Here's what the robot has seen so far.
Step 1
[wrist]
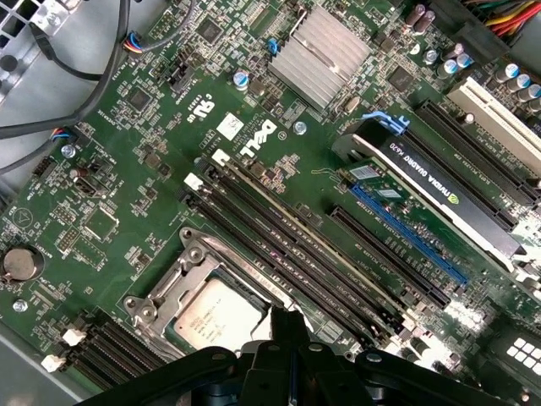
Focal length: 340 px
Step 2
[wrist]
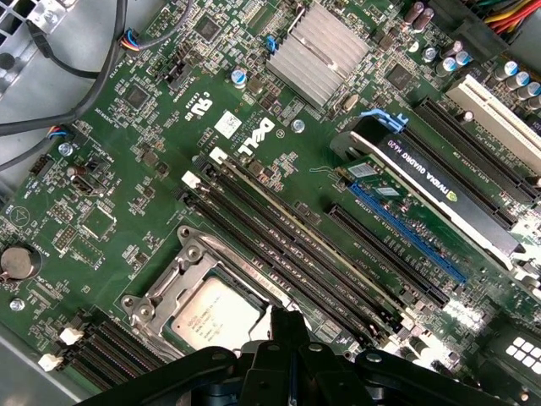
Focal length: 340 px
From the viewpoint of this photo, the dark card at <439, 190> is 136 mm away.
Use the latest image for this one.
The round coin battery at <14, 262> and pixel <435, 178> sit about 239 mm from each other.
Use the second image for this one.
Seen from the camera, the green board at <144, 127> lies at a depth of 206 mm.
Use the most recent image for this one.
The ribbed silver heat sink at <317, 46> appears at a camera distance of 195 mm.
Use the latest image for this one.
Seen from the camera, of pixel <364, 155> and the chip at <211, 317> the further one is the chip at <211, 317>.
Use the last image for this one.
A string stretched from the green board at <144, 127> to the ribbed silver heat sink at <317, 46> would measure 114 mm.
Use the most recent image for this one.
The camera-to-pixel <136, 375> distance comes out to 212 mm.
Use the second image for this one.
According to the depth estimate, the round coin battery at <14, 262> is 204 mm from the camera.
